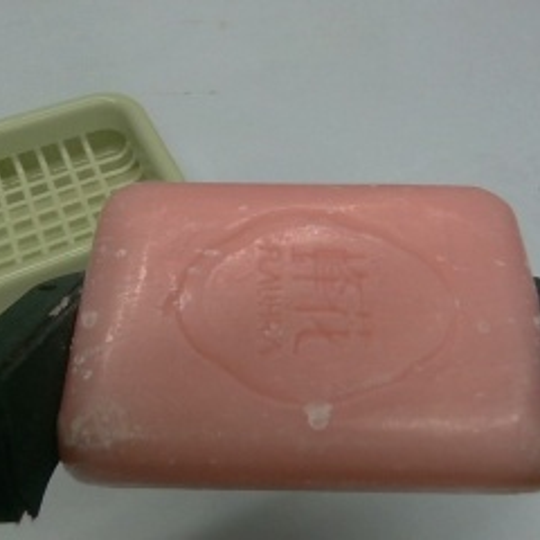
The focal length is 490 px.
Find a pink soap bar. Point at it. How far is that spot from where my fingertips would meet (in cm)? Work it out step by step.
Where the fingertips would meet: pixel (289, 302), depth ≈ 11.4 cm
Pink soap bar: pixel (311, 343), depth ≈ 7.2 cm
Forward = object depth - fingertip depth = 7.2 - 11.4 = -4.2 cm
Right of the fingertips ≈ 0.0 cm
Down from the fingertips ≈ 0.3 cm
Straight-line distance = √(forward² + right² + down²) = √((-4.2)² + 0.0² + 0.3²) = 4.2 cm
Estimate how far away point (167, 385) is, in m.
0.070
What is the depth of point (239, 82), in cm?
26.7
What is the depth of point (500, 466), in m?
0.066
